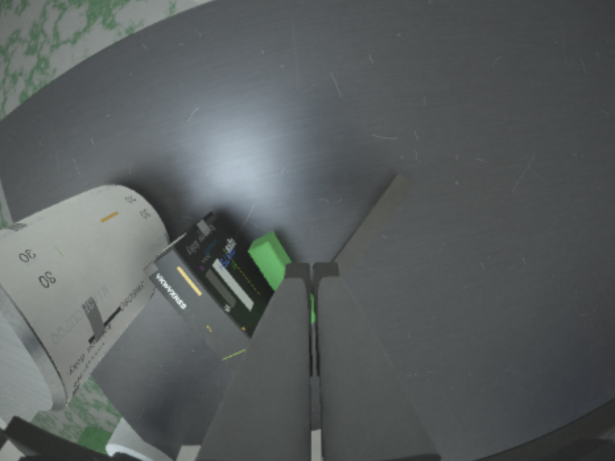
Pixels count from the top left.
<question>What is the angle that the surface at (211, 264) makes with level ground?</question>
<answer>90°</answer>
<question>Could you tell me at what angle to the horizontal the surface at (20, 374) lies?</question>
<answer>0°</answer>
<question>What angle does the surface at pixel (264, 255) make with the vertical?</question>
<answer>89°</answer>
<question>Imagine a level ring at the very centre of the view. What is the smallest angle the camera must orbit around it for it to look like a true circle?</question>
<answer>21°</answer>
